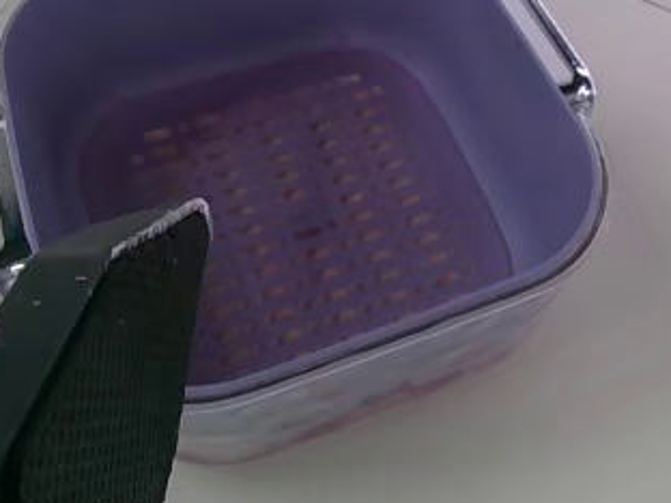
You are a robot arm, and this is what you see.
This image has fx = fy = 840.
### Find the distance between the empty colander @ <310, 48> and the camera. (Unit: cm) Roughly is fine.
30

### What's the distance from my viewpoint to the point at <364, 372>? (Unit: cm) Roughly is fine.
20

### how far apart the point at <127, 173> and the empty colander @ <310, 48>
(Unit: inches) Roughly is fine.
3

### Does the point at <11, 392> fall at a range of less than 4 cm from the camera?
No

